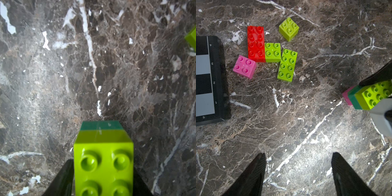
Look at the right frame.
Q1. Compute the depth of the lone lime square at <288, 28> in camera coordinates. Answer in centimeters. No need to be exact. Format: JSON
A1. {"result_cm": 23}

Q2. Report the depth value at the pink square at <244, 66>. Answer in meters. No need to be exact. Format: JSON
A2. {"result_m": 0.21}

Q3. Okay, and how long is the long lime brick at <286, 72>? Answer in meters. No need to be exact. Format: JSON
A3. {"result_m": 0.06}

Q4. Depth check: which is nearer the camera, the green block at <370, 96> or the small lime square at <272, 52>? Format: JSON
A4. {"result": "green block"}

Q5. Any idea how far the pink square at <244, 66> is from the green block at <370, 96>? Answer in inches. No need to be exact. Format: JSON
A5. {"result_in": 9}

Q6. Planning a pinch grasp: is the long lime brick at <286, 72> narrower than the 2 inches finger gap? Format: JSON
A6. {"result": true}

